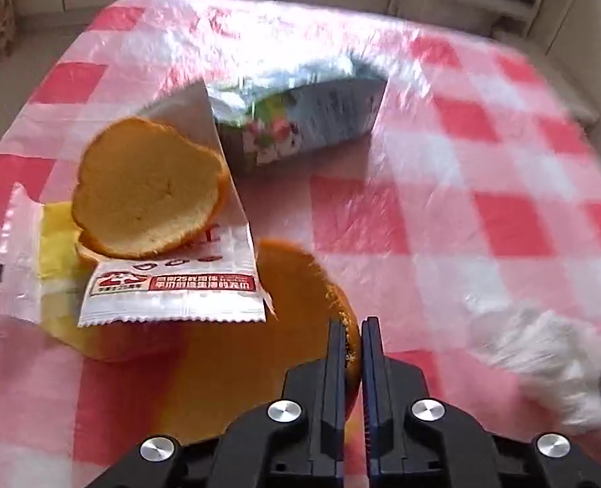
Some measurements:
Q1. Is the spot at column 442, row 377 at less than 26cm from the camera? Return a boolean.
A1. true

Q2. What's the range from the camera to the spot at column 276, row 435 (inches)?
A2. About 2.9in from the camera.

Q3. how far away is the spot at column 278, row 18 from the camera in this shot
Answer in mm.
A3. It's 359mm away.

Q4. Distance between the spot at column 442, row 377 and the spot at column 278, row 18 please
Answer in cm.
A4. ~35.2cm

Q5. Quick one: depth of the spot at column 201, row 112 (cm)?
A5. That's 18.7cm.

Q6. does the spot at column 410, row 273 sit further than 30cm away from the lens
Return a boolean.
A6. false

